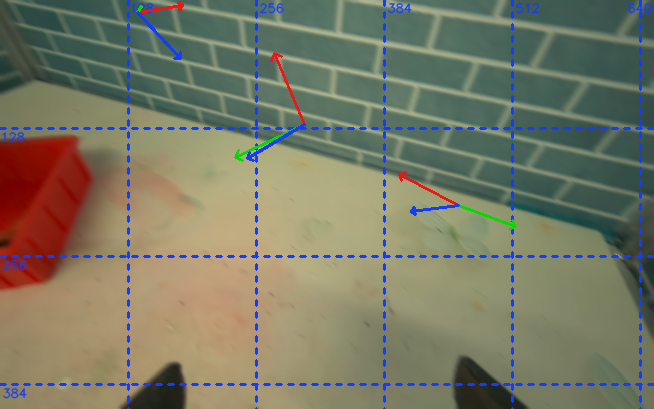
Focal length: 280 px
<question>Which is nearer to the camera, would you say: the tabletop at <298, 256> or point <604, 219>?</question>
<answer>the tabletop at <298, 256></answer>
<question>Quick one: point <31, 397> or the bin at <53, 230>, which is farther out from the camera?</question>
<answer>the bin at <53, 230></answer>
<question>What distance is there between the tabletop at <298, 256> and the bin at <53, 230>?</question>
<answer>roughly 28.4 cm</answer>
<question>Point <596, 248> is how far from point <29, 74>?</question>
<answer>roughly 109.5 cm</answer>
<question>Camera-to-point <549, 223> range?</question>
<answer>roughly 42.6 cm</answer>
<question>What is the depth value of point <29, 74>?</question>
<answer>roughly 58.9 cm</answer>
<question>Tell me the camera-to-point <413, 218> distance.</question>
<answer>roughly 41.0 cm</answer>
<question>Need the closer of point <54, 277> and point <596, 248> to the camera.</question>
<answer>point <54, 277></answer>
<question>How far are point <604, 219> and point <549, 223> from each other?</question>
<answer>roughly 9.3 cm</answer>
